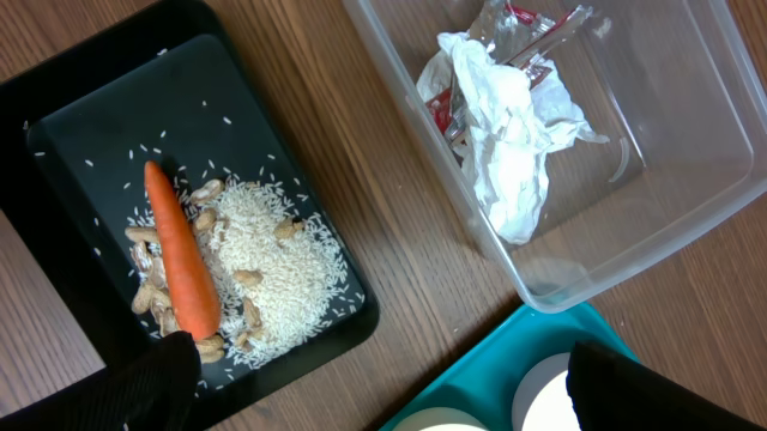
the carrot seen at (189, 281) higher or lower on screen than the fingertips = higher
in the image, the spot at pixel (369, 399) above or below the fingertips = below
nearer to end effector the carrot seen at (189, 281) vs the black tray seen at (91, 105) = the carrot
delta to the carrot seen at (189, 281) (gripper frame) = 5.5 inches to the left / 3.7 inches down / 6.2 inches forward
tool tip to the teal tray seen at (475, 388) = 10.6 inches
